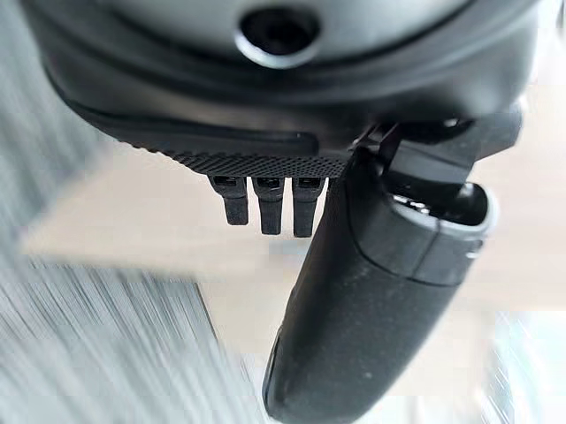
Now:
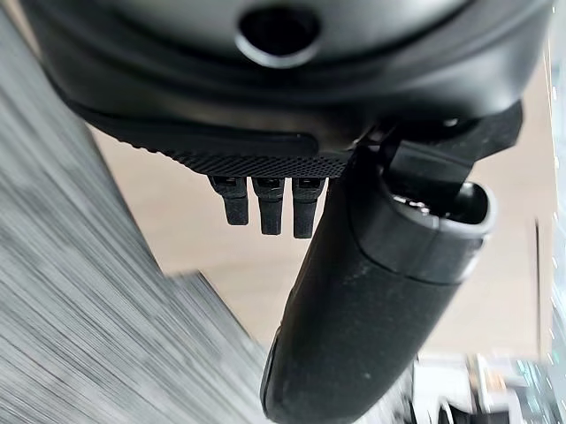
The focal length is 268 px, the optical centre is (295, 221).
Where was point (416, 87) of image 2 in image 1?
on the gripper
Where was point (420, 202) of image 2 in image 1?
on the gripper
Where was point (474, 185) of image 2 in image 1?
on the gripper
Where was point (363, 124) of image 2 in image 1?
on the gripper
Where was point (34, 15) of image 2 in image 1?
on the gripper
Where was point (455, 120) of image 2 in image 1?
on the gripper
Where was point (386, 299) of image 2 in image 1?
on the gripper
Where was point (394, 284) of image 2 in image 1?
on the gripper
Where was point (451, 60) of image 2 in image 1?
on the gripper
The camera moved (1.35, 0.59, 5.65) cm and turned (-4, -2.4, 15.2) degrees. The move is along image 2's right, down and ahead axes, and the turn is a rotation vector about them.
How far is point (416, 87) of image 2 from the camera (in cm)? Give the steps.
In image 1: it moves with the camera, so can't triangulate
Estimated depth: about 4.5 cm
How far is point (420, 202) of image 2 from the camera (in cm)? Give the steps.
In image 1: it moves with the camera, so can't triangulate
Estimated depth: about 6.2 cm
